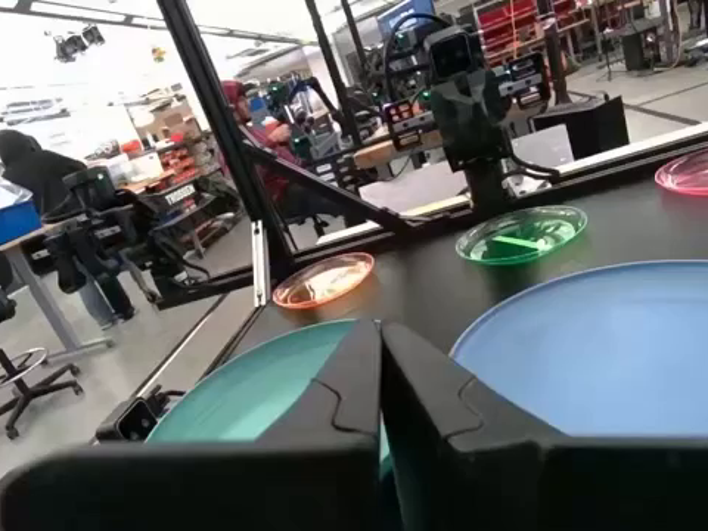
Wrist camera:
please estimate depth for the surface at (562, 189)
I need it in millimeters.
676mm, roughly.
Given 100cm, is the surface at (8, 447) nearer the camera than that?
No.
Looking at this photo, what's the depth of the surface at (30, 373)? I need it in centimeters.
Depth: 312.6cm.
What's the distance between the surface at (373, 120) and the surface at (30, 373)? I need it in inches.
I get 112.2in.
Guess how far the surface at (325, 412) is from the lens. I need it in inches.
The camera is 2.5in from the surface at (325, 412).
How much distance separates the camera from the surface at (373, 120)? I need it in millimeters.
I'd estimate 2089mm.
